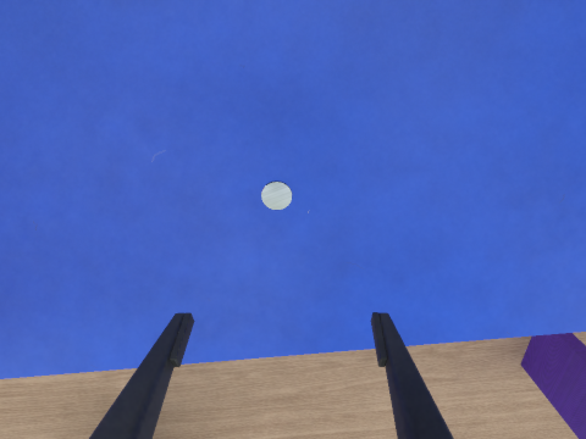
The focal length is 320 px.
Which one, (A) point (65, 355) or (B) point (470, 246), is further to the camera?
(A) point (65, 355)

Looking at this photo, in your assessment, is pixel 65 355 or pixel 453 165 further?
pixel 65 355

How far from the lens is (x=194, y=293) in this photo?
0.805ft

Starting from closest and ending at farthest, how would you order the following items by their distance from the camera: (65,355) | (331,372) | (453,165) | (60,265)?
(453,165) → (60,265) → (65,355) → (331,372)

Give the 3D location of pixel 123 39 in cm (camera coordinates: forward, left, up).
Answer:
(17.0, 8.7, 9.3)

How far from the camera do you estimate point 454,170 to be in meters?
0.21

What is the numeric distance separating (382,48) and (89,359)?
315 mm

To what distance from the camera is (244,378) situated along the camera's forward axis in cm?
143.5

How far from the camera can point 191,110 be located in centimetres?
18.7

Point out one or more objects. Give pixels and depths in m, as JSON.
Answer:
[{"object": "coin", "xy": [276, 195], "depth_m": 0.210}]

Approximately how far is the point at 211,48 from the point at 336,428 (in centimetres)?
189.5

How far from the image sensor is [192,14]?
166 millimetres

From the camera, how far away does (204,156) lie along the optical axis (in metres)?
0.20

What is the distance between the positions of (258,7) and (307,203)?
113 millimetres

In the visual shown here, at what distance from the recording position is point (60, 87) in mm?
179

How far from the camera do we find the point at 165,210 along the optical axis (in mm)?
214

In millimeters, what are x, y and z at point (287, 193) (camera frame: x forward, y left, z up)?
(209, 3, 17)

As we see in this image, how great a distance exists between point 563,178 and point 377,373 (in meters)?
1.47
